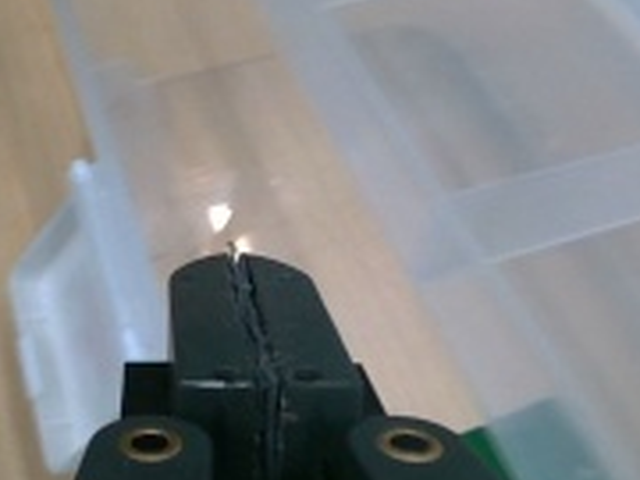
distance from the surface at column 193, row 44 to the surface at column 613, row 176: 191 mm
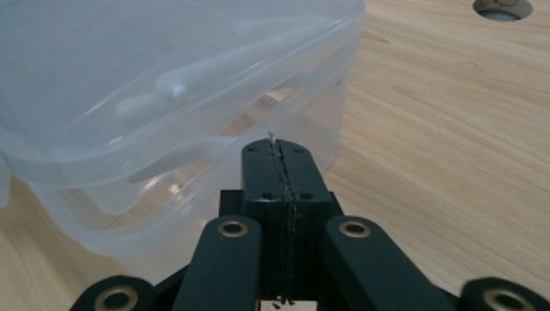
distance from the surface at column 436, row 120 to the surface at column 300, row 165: 229 mm
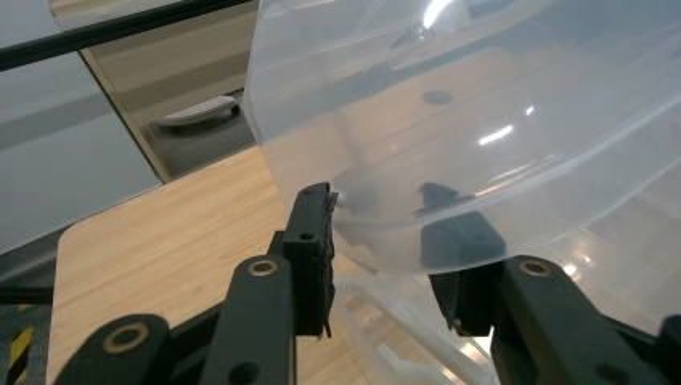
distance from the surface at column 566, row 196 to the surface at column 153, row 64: 1430 mm
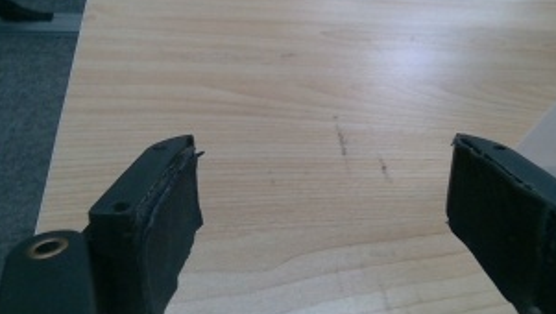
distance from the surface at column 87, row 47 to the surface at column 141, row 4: 54 mm
